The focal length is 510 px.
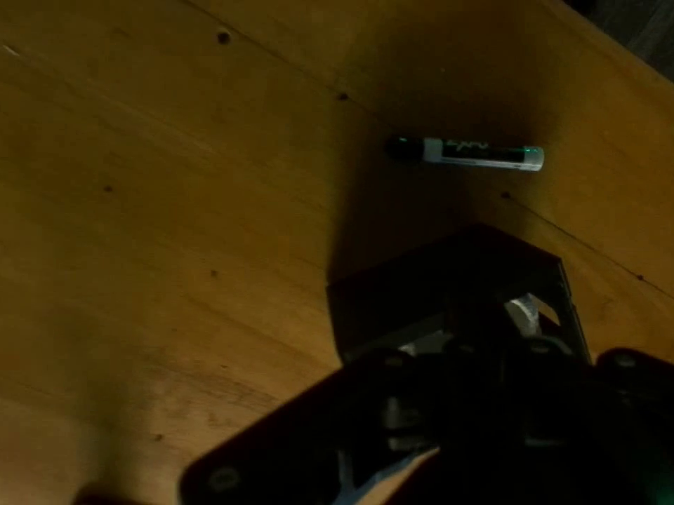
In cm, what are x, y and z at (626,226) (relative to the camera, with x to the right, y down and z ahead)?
(24.2, -2.2, 41.2)

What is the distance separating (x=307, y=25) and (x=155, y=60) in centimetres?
10.7

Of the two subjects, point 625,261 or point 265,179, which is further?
point 625,261

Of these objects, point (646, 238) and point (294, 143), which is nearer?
point (294, 143)

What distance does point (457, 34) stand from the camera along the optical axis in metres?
0.37

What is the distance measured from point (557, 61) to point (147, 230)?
331 millimetres

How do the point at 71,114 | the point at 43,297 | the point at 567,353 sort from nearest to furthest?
the point at 567,353 < the point at 71,114 < the point at 43,297

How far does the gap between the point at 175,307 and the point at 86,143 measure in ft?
0.43

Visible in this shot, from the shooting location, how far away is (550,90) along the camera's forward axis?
0.38 meters

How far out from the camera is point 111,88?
36.6 centimetres

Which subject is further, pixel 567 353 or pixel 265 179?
pixel 265 179

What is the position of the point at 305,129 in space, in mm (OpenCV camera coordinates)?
(-23, -90, 380)

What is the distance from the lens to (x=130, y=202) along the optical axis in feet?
1.26

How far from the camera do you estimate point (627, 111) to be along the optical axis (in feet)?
1.28

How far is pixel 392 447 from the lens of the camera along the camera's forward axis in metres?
0.12

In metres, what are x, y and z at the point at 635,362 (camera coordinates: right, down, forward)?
(0.069, 0.025, 0.114)

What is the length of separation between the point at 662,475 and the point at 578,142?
372 mm

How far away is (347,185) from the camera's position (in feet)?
1.28

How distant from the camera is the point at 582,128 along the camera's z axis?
0.39 metres

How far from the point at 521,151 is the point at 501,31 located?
9.0 cm

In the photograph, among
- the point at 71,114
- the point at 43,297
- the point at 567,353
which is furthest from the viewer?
the point at 43,297

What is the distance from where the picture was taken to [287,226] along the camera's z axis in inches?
15.56

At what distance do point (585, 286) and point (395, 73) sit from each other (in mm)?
236
